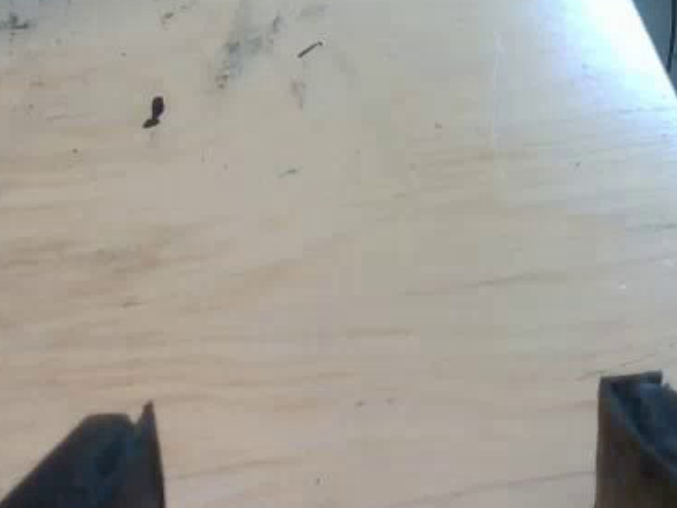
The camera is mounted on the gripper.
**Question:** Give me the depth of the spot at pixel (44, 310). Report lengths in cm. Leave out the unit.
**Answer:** 33.1

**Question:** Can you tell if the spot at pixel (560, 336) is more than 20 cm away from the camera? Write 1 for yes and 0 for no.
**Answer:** 1

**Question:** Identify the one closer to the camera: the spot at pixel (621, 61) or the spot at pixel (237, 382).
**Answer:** spot at pixel (237, 382)

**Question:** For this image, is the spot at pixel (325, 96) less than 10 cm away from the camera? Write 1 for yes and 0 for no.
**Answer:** 0

